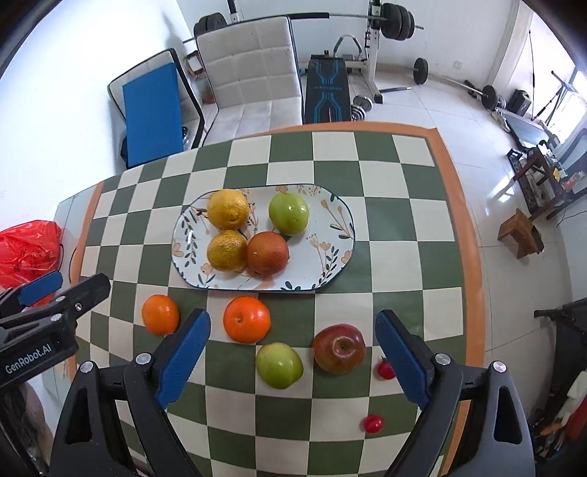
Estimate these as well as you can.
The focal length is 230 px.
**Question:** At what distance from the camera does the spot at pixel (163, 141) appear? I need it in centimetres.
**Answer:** Relative to the camera, the spot at pixel (163, 141) sits at a depth of 76.7 cm.

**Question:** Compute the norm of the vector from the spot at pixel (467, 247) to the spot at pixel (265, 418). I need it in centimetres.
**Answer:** Taking depth into account, the spot at pixel (467, 247) and the spot at pixel (265, 418) are 41.2 cm apart.

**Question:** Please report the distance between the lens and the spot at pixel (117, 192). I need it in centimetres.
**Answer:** Measured from the camera, the spot at pixel (117, 192) is 42.5 cm away.

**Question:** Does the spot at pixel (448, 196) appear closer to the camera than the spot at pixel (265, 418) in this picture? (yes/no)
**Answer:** no

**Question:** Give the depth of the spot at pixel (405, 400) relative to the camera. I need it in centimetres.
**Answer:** The camera depth at the spot at pixel (405, 400) is 23.9 cm.

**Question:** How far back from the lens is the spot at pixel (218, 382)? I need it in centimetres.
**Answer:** The camera sees the spot at pixel (218, 382) at a depth of 27.9 cm.

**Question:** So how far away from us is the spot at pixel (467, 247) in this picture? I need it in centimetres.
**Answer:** The distance from the camera to the spot at pixel (467, 247) is 29.1 cm.

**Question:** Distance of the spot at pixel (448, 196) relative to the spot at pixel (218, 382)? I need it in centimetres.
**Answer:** In the real scene, the spot at pixel (218, 382) and the spot at pixel (448, 196) are separated by 48.5 cm, point to point.

